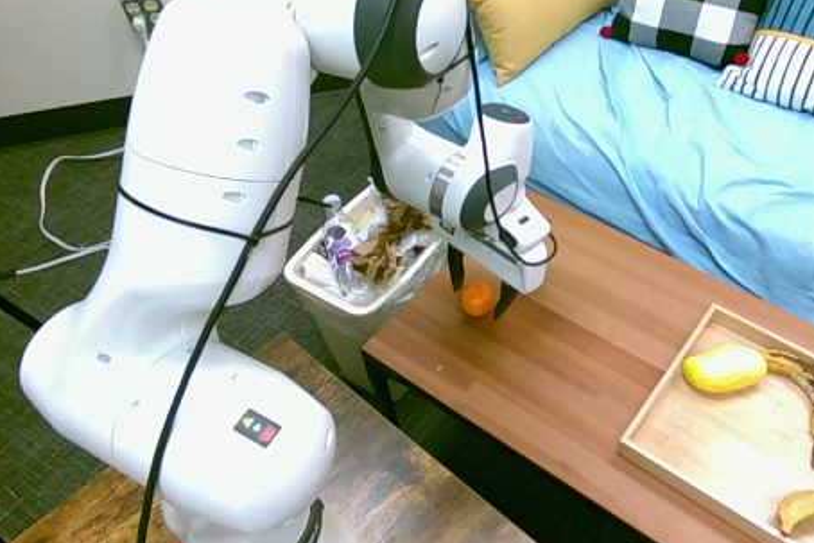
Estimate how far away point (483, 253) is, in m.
1.076
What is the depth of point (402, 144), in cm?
86.7
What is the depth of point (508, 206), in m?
0.923
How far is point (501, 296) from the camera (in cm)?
110.7
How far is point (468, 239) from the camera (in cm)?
108.4
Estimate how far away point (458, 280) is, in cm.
116.3
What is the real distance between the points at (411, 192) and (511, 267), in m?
0.214
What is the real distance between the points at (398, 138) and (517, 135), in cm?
15.8
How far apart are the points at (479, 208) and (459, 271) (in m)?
0.290
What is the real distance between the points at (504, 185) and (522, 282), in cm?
20.1
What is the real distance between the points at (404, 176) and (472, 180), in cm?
8.9
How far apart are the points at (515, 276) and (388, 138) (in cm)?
31.2
